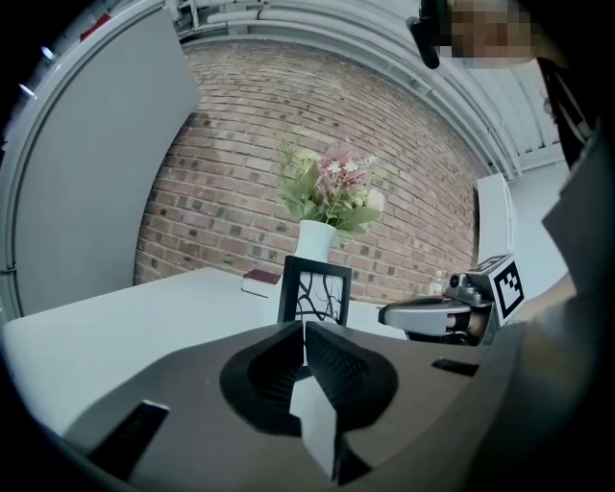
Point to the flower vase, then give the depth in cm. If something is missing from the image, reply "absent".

<316, 241>, 20.0 cm

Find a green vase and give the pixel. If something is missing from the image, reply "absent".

absent

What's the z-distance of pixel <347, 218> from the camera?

20.2 cm

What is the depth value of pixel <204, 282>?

36.8 cm

